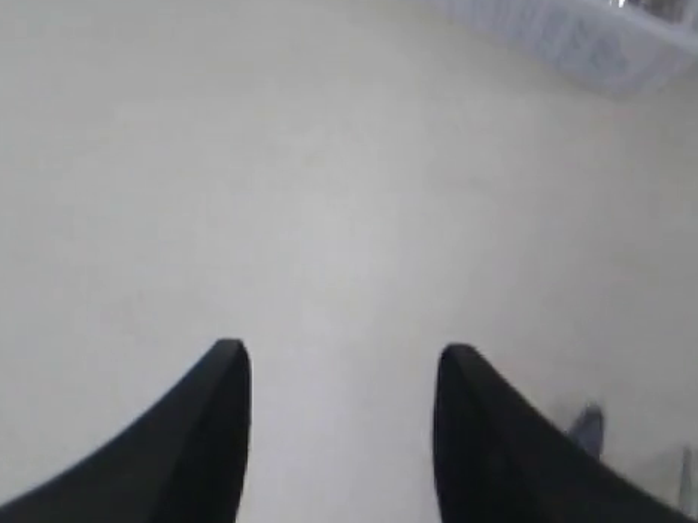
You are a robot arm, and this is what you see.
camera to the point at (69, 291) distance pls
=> It's about 33 centimeters away.
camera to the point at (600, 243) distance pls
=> It's about 30 centimeters away.
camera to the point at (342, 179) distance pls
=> It's about 32 centimeters away.
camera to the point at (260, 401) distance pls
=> It's about 32 centimeters away.
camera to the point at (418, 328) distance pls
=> It's about 31 centimeters away.
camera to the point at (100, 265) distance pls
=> It's about 33 centimeters away.
